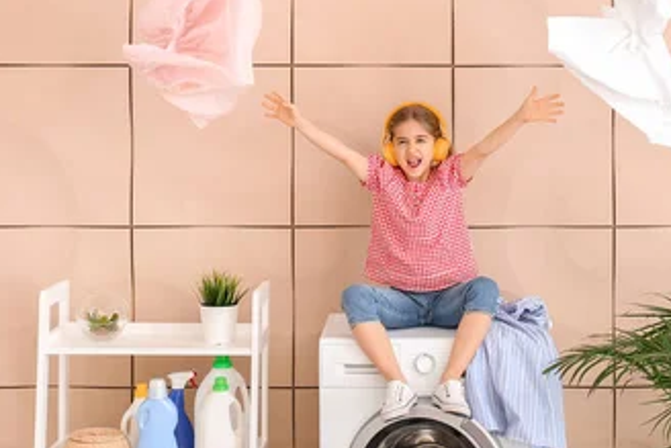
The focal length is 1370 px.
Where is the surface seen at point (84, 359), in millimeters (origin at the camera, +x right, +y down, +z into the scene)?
(-671, 362, 3678)

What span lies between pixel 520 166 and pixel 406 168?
0.39 m

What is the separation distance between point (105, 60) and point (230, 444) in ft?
3.56

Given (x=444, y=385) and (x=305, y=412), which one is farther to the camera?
(x=305, y=412)

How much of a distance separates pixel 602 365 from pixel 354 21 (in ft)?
3.68

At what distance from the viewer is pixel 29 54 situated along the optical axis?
3653 millimetres

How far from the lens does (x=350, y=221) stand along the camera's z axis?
363 cm

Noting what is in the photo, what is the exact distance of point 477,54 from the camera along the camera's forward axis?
11.8 feet

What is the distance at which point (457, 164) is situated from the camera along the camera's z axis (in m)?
3.42

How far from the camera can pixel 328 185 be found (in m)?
3.63

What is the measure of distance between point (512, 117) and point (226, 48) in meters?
0.70

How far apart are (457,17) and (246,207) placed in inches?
29.3

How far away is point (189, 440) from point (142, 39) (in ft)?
3.24

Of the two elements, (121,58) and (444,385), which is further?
(121,58)

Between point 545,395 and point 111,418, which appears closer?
point 545,395

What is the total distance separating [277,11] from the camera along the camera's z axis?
11.9 ft

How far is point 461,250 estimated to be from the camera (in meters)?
3.40

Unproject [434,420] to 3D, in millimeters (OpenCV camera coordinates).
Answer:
(225, 446, 3090)

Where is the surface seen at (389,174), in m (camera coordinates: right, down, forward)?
(0.13, -0.12, 3.40)

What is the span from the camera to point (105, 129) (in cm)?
366

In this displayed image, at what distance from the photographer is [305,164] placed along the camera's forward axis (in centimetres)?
363
